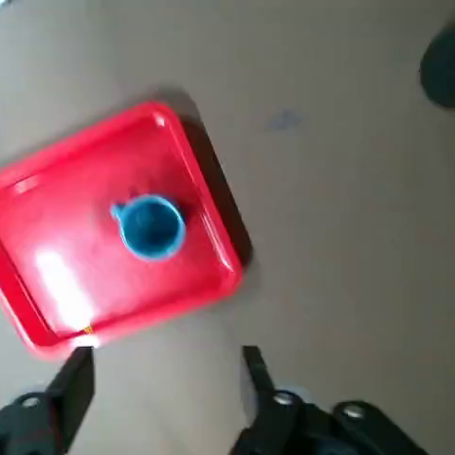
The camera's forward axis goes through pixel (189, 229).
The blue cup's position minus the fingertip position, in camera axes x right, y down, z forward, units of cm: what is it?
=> (-4.2, -6.3, 33.4)
